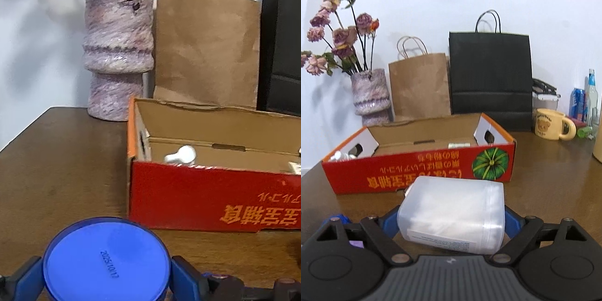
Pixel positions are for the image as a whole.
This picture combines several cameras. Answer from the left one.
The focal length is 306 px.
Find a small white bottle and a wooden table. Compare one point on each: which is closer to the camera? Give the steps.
Small white bottle: pixel (180, 155), depth ≈ 24.0 cm
Wooden table: pixel (28, 193), depth ≈ 33.2 cm
Compare the depths: 24.0 < 33.2
Answer: small white bottle
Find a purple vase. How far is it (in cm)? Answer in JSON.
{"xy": [117, 53], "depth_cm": 48.2}
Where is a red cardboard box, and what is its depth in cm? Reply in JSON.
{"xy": [253, 201], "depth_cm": 25.4}
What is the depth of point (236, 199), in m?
0.254
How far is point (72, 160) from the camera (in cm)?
40.6
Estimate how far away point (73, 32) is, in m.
0.588
